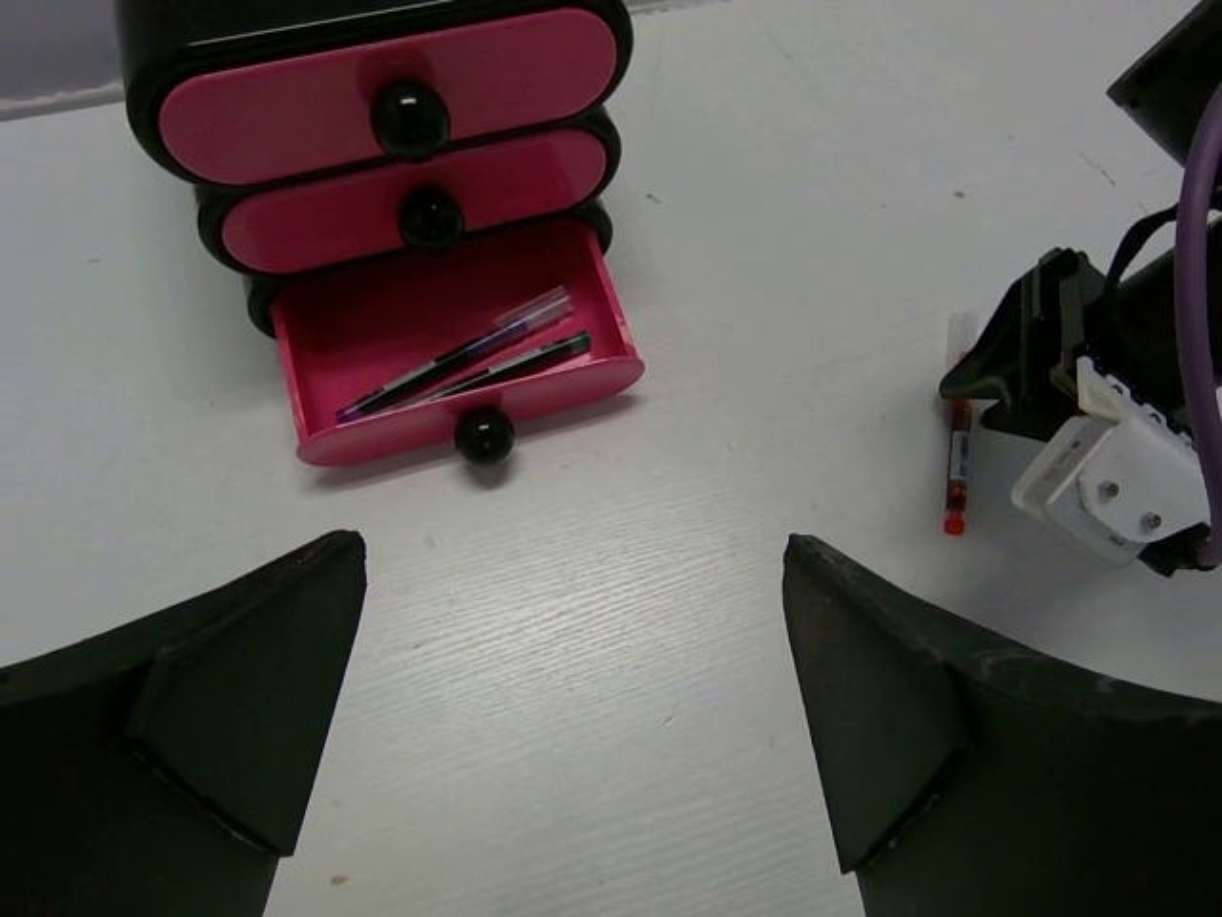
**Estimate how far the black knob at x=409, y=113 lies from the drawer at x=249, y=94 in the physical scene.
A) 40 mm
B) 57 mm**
B

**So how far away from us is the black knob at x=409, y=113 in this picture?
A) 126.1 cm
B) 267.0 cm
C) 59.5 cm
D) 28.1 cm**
D

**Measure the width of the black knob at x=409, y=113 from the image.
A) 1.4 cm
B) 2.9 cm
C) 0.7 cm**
B

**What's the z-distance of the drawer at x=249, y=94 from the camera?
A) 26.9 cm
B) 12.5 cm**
A

